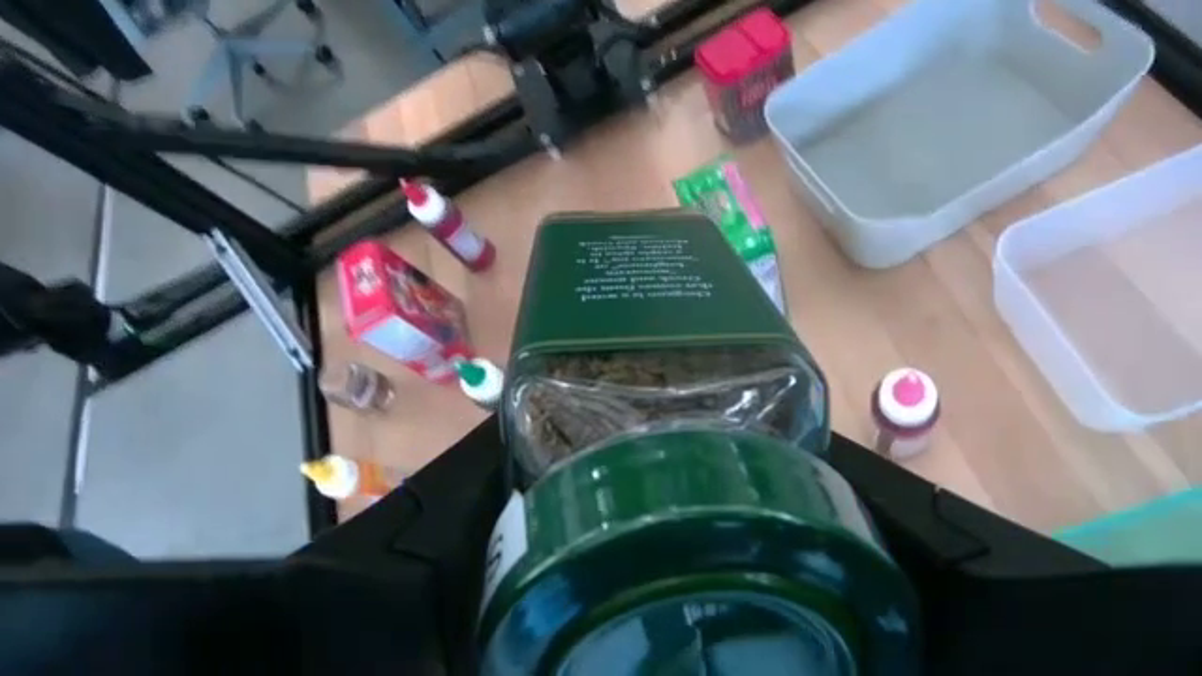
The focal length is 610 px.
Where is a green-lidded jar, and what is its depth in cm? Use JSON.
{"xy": [690, 562], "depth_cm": 5.3}
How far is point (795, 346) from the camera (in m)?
0.08
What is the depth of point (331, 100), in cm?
225.1
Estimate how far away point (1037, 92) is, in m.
0.44
